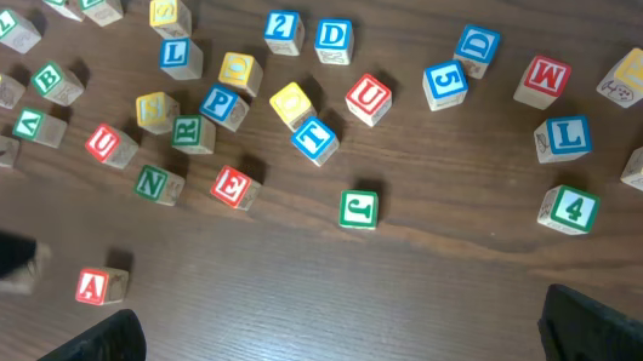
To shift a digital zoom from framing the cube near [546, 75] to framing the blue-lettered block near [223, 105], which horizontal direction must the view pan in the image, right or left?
left
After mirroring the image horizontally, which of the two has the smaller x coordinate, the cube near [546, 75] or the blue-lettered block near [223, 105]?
the cube
